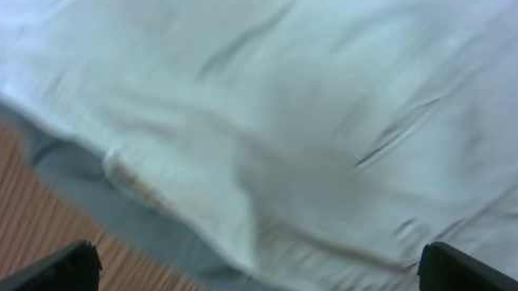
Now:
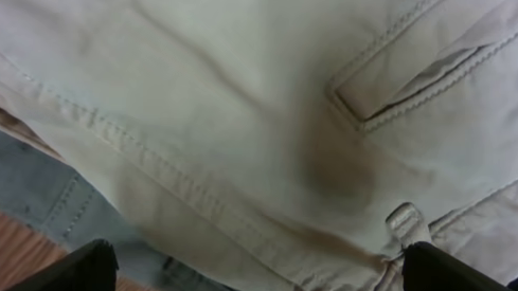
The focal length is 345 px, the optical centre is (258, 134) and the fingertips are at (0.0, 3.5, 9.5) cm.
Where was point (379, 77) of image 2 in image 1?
[357, 129]
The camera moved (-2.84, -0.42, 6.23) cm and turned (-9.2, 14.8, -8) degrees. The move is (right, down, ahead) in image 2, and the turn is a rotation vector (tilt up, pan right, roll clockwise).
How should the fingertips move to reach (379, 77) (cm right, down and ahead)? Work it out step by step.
Match in image 1: (357, 129)
Lens distortion: small
With the camera's turn undone = (357, 129) rotated by (9.2, -14.8, 8) degrees = (270, 82)
Parallax in x = 270 - 379 = -109 px
Pixels from centre = 270 - 258 = 12 px
Depth = (focal length * move right - pixels from centre * move ahead) / parallax = (345 * (-2.84) - 12 * 6.23) / (-109) = (-979.8 - 74.76) / (-109) = -1054.56 / (-109) = 9.7 cm
Right of the camera = (x - centre x) * depth / focal length = (379 - 258) * 9.7 / 345 = 3.4 cm
Down from the camera = (y - centre y) * depth / focal length = (77 - 134) * 9.7 / 345 = -1.6 cm
From the fingertips = (right, down, depth) - fingertips = (3.4, -1.6, 9.7) - (0.0, 3.5, 9.5) = (3.4, -5.1, 0.2) cm
Between the fingers? no
